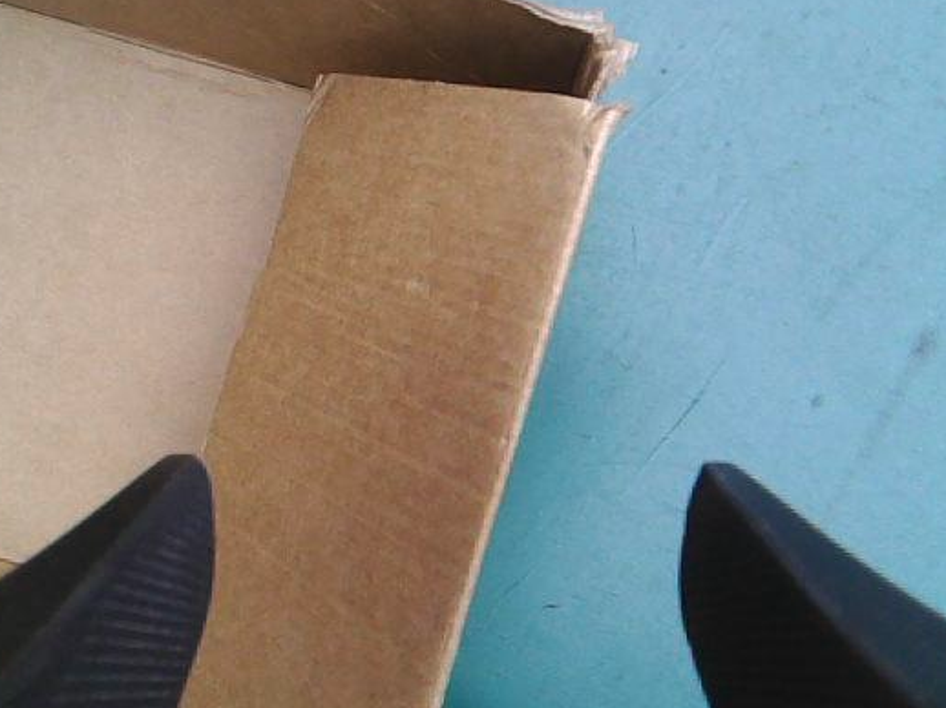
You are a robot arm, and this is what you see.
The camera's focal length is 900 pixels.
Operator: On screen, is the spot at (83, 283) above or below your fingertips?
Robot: above
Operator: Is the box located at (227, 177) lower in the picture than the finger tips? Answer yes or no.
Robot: no
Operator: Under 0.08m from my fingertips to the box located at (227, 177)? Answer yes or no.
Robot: no
